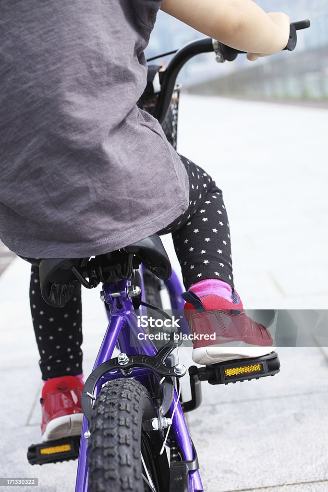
42 mm wide hole, the red sneaker near (x=224, y=332) pass or not
True or false? false
Which object lies further away from the lens, the bicycle handlebar near (x=205, y=48) or the pink sock near (x=216, y=294)? the bicycle handlebar
Give the 3D distance separating the pink sock near (x=216, y=294) and the bicycle handlebar near (x=205, y=48). I need it in millimeters. 424 mm
Estimate the camera's range to the red sneaker near (x=224, y=332). I need it in millimeters. 1036 mm
To pick up the star pattern legging near (x=192, y=260), how wide is it across? I need it in millimeters. 211 mm
